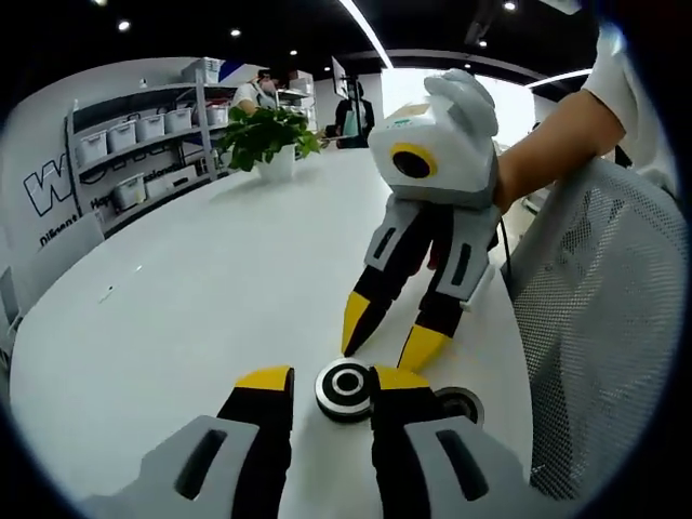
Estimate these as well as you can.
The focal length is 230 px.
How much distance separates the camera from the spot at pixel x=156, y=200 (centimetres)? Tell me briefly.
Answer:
Approximately 149.4 centimeters.
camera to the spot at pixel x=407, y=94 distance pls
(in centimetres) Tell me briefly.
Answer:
417.9 centimeters from the camera.
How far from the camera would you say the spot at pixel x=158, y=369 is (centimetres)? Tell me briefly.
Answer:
The camera is 14.7 centimeters from the spot at pixel x=158, y=369.
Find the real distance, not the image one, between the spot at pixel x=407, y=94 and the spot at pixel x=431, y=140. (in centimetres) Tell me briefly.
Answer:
Looks like 588.0 centimeters.
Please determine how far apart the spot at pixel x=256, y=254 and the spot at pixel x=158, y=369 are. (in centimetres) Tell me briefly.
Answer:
Looks like 20.9 centimeters.
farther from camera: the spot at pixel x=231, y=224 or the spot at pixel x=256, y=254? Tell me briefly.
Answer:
the spot at pixel x=231, y=224
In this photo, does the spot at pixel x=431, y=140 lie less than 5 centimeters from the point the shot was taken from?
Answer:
nope
